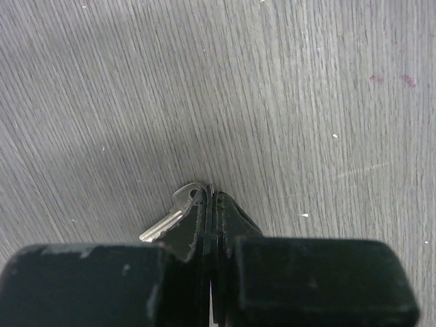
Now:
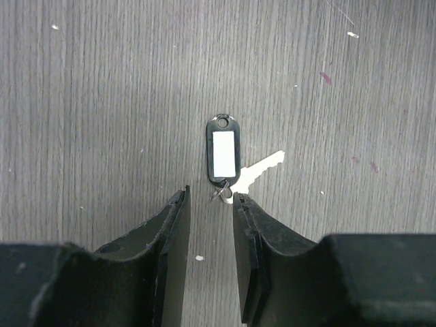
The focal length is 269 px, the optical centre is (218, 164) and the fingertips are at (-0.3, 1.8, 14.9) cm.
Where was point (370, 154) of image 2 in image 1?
[400, 64]
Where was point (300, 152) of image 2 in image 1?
[293, 93]
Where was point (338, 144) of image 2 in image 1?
[345, 64]
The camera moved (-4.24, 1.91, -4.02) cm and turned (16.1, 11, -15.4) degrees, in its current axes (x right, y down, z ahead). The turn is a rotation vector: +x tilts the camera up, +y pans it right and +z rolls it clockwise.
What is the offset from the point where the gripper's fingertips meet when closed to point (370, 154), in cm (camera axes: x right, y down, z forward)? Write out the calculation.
Match in image 1: (400, 64)
Lens distortion: small
Corrected for the turn = (400, 64) rotated by (-16.1, -11, 15.4) degrees = (335, 187)
Parallax in x = 335 − 370 = -35 px
Pixels from centre = 335 − 218 = 117 px
Depth = (focal length × move right − pixels from centre × move ahead) / parallax = (269 × (-4.24) − 117 × (-4.02)) / (-35) = (-1140.56 − (-470.34)) / (-35) = -670.22 / (-35) = 19.1 cm
Right of the camera ≈ 11.0 cm
Down from the camera ≈ -0.7 cm
Offset = (right, down, depth) − fingertips = (11.0, -0.7, 19.1) − (-0.3, 1.8, 14.9) = (11.3, -2.5, 4.2) cm
Between the fingers? no
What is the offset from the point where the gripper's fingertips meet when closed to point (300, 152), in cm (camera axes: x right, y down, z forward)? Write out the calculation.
Match in image 1: (293, 93)
Lens distortion: small
Corrected for the turn = (293, 93) rotated by (-16.1, -11, 15.4) degrees = (244, 185)
Parallax in x = 244 − 300 = -56 px
Pixels from centre = 244 − 218 = 26 px
Depth = (focal length × move right − pixels from centre × move ahead) / parallax = (269 × (-4.24) − 26 × (-4.02)) / (-56) = (-1140.56 − (-104.52)) / (-56) = -1036.04 / (-56) = 18.5 cm
Right of the camera = (x − centre x) × depth / focal length = (300 − 218) × 18.5 / 269 = 5.6 cm
Down from the camera = (y − centre y) × depth / focal length = (152 − 164) × 18.5 / 269 = -0.8 cm
Offset = (right, down, depth) − fingertips = (5.6, -0.8, 18.5) − (-0.3, 1.8, 14.9) = (5.9, -2.6, 3.6) cm
Between the fingers? no
